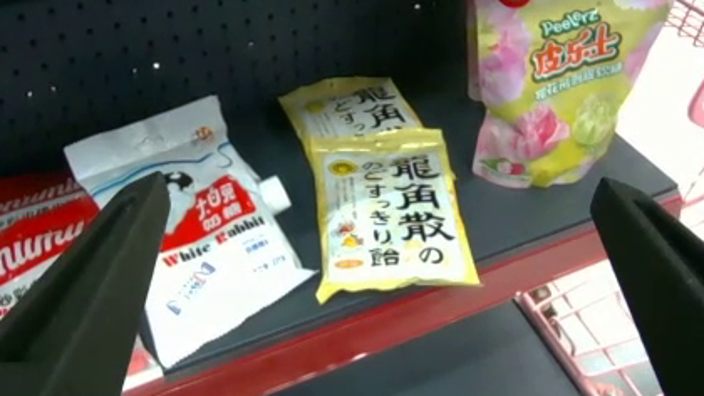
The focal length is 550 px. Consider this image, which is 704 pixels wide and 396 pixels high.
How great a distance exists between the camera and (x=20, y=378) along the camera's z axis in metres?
0.073

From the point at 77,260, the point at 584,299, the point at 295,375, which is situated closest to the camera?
the point at 77,260

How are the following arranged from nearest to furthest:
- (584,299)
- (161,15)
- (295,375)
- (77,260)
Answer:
1. (77,260)
2. (295,375)
3. (161,15)
4. (584,299)

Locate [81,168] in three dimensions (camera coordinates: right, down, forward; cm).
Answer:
(-23.0, -2.5, 46.3)

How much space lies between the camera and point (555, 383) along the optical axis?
0.796m

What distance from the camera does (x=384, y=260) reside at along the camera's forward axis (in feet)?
1.440

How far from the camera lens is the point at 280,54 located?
589 mm

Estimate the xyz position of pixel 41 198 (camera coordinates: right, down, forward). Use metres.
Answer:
(-0.285, 0.001, 0.496)

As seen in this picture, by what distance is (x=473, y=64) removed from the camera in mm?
596

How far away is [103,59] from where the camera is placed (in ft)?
1.681

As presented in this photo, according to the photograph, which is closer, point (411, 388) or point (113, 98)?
point (113, 98)

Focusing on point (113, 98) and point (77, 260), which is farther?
point (113, 98)

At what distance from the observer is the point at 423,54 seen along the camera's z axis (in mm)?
663

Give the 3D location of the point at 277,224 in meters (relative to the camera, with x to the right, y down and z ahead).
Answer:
(-0.064, 0.023, 0.465)

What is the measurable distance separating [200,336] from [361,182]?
0.632 feet

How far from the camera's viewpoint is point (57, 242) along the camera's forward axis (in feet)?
1.353

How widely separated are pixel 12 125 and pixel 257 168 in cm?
23.3

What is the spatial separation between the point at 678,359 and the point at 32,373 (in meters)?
0.106

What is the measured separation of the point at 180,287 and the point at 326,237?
0.123 meters

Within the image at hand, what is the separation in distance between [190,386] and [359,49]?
0.400m

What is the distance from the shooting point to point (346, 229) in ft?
1.508

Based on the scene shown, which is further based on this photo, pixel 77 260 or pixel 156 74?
pixel 156 74

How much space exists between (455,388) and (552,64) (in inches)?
19.60
